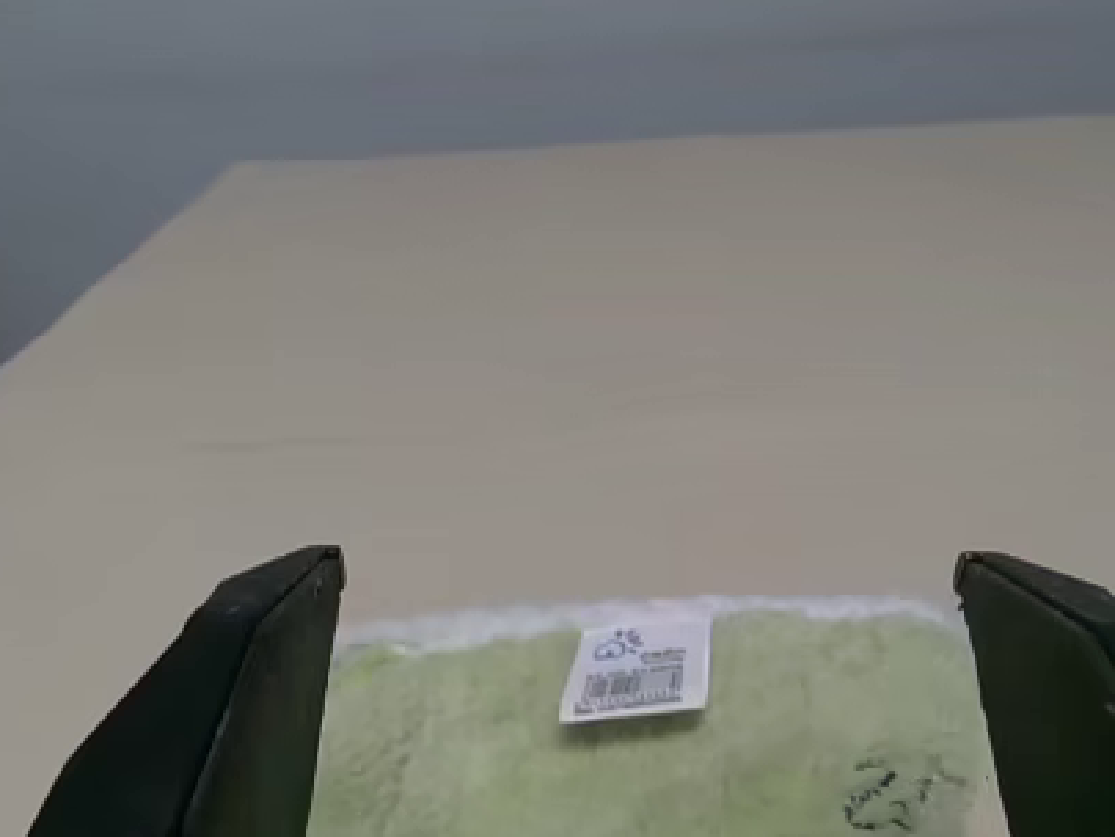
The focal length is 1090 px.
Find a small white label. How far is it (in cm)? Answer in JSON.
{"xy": [637, 670], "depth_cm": 19.5}
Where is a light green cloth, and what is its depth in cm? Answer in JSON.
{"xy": [659, 830], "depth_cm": 16.6}
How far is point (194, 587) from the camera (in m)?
0.33
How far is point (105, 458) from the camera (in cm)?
41.6
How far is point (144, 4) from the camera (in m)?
0.99
